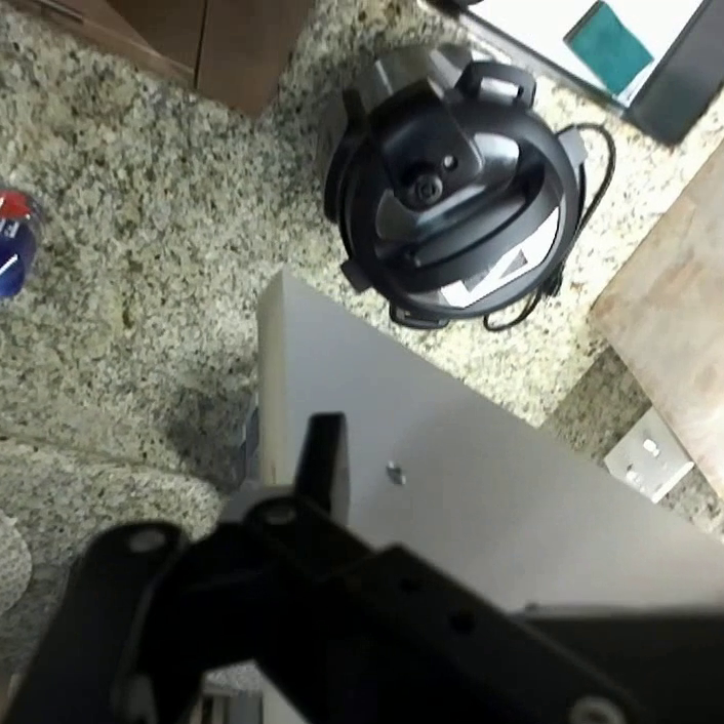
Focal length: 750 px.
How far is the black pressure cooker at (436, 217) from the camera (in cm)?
69.0
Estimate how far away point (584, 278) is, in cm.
108.1
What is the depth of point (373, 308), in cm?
105.5
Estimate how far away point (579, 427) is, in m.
1.18
